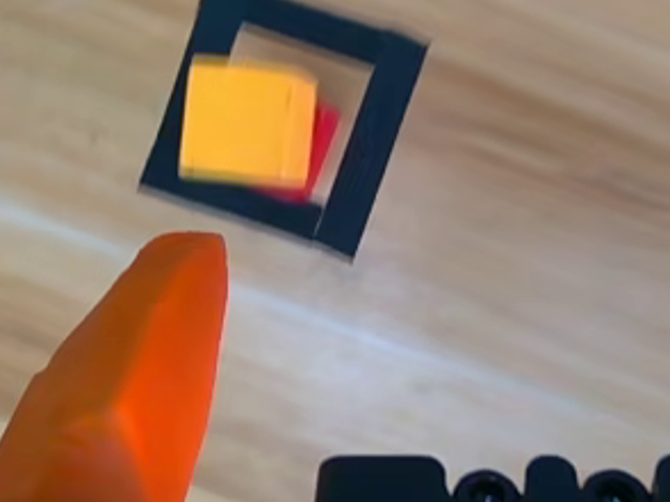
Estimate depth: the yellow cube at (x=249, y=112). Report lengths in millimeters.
316 millimeters

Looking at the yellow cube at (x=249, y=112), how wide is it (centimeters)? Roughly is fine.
4 centimeters

